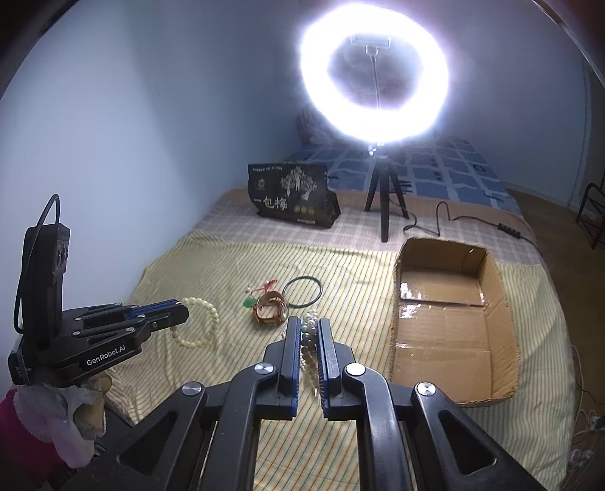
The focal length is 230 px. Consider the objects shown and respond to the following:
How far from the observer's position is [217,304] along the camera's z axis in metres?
0.415

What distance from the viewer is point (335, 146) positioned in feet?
3.604

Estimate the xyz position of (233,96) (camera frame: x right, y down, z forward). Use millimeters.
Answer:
(-263, -614, 668)

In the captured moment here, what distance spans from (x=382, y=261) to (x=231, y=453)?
1.379 ft

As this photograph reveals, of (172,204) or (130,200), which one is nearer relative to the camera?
(130,200)

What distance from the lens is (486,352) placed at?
9.57 inches

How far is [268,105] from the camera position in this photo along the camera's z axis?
868mm

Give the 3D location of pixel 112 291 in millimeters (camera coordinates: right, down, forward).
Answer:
(-481, 73, 432)

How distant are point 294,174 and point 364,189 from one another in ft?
0.914

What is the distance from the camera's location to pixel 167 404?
52mm

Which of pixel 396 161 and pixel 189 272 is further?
pixel 396 161

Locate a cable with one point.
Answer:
(471,218)

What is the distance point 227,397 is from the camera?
62 mm

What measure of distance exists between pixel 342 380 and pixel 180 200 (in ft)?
2.249

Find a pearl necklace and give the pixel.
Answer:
(308, 340)

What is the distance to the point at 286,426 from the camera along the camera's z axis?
243mm

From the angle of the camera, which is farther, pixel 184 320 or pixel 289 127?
pixel 289 127

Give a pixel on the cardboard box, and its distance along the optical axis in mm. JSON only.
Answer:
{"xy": [449, 317], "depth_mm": 305}

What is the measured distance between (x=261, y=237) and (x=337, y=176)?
1.334ft

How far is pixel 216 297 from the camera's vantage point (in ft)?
1.412
